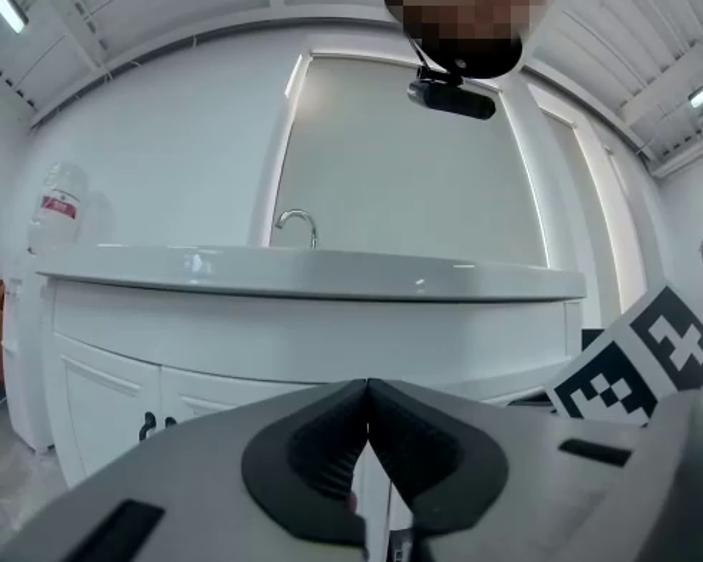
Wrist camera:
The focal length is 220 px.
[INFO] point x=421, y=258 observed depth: 23.4 centimeters.
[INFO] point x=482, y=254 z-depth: 95.4 centimeters.
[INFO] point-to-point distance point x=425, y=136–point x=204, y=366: 137.8 centimeters.
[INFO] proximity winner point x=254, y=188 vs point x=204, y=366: Point x=204, y=366.
